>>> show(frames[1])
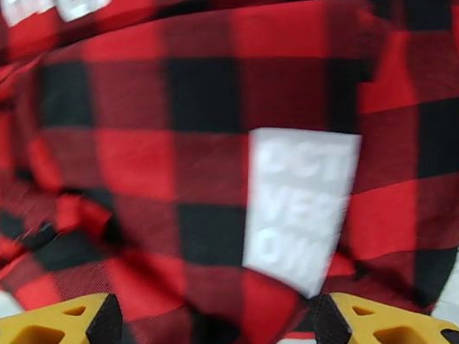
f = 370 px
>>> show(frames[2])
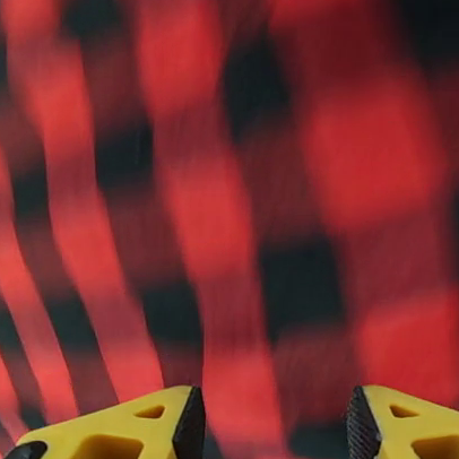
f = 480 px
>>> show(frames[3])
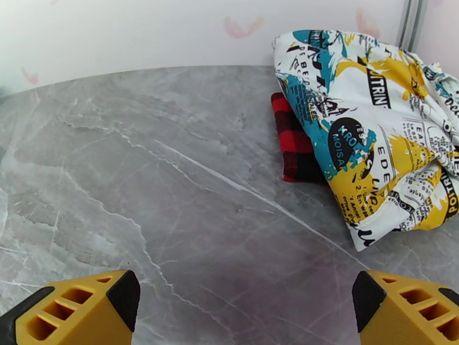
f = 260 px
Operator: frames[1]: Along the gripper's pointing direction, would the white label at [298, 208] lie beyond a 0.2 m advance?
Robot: nope
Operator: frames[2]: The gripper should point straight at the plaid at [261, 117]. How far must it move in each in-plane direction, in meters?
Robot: 0.007 m left, then 0.017 m up
